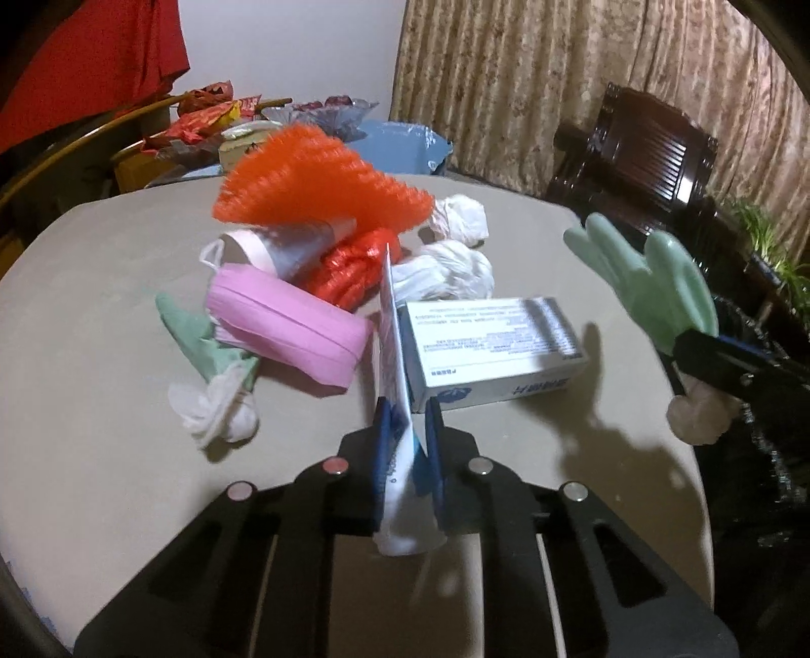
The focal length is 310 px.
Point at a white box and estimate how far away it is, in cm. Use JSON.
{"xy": [482, 350], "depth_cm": 15.8}
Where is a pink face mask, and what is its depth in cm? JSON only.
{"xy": [262, 314], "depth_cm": 13.9}
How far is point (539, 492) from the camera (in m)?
0.069
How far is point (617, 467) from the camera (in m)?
0.144
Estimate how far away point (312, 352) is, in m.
0.148
